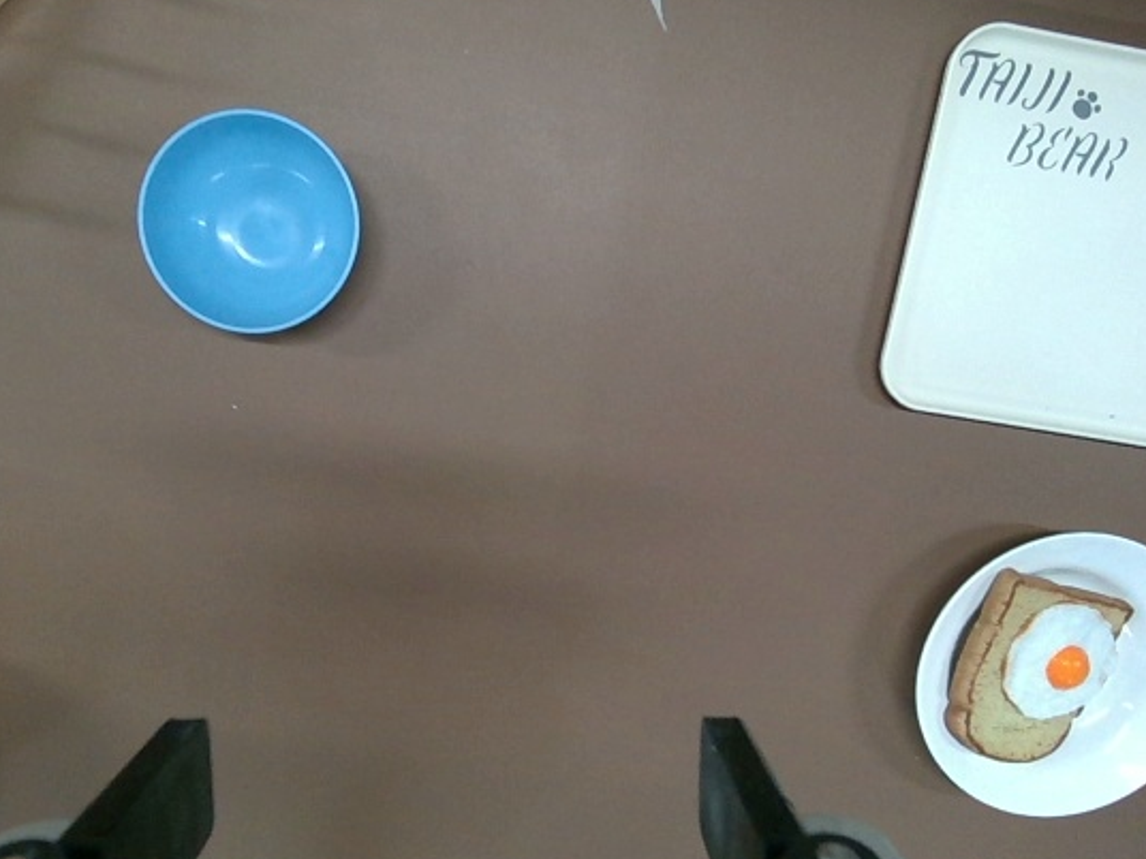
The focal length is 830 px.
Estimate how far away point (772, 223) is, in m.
0.568
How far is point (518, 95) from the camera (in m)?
0.547
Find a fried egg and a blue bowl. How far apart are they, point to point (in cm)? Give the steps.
Fried egg: pixel (1063, 657), depth ~ 58.2 cm
Blue bowl: pixel (251, 221), depth ~ 53.9 cm
Offset across the image ~ 63.6 cm
Depth offset = 58.2 - 53.9 = 4.3 cm
Distance = sqrt(offset across the image**2 + depth offset**2) = sqrt(63.6**2 + 4.3**2) = 63.7 cm
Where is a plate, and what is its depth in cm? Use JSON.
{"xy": [1129, 731], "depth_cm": 61.2}
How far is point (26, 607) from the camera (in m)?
0.587
